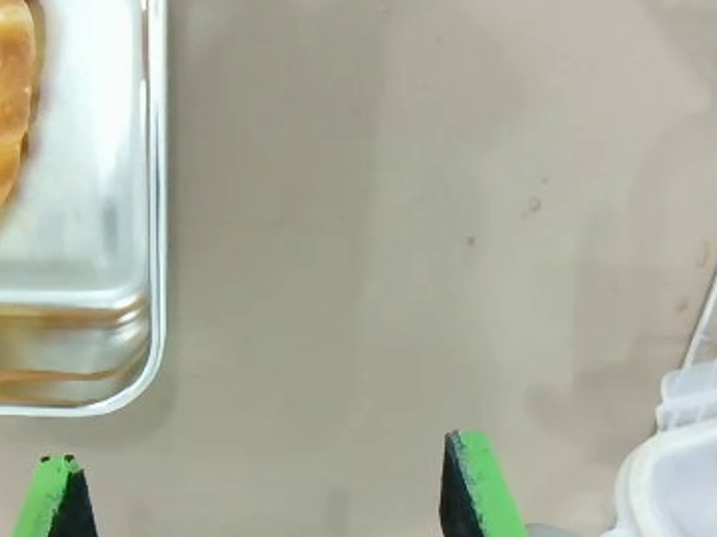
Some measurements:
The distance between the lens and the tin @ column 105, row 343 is 0.247 metres.
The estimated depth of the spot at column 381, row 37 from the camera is 0.230 metres.
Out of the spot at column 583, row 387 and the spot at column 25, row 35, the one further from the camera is the spot at column 583, row 387.
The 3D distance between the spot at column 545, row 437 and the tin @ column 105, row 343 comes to 0.185 metres.
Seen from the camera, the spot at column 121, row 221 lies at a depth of 0.243 metres.
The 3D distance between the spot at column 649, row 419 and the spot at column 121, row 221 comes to 0.237 metres.
